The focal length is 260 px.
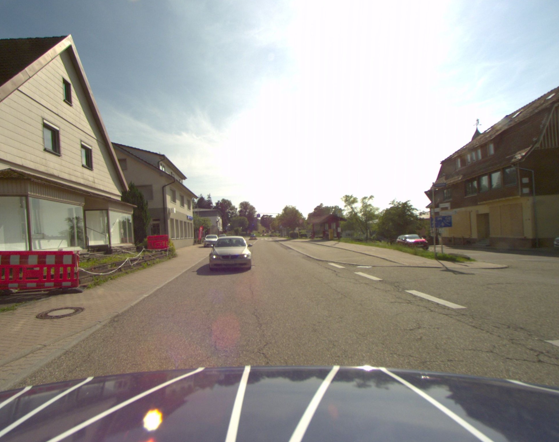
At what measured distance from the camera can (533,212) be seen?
73.1 feet

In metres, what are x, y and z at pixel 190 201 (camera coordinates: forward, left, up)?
(34.07, 12.14, 2.54)

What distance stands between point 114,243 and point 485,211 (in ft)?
105

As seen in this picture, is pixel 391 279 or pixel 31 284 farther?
pixel 391 279

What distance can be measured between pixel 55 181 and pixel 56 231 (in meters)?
2.13

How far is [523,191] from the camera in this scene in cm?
2241

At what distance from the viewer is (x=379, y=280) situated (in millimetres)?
9176

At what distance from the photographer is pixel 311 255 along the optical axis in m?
18.3

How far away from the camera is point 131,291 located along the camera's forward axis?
736 cm

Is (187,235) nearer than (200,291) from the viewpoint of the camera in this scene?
No

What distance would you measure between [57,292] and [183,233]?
23.2 meters

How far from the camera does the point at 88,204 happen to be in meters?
12.0

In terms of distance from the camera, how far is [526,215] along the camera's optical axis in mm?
22638

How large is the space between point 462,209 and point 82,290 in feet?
116

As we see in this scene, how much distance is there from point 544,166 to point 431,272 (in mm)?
18682

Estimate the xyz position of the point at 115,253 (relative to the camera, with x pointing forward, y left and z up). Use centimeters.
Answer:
(1266, 865, -171)

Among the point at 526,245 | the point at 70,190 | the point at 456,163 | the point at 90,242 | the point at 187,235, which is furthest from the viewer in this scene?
the point at 456,163

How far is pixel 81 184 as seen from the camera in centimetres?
1186

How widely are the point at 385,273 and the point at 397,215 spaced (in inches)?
1577

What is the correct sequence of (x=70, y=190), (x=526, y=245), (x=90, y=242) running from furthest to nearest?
(x=526, y=245) > (x=90, y=242) > (x=70, y=190)

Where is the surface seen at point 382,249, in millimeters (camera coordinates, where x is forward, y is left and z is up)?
(18670, -6725, -1965)

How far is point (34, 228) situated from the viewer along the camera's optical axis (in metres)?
9.03

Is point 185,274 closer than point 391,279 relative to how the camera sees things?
No
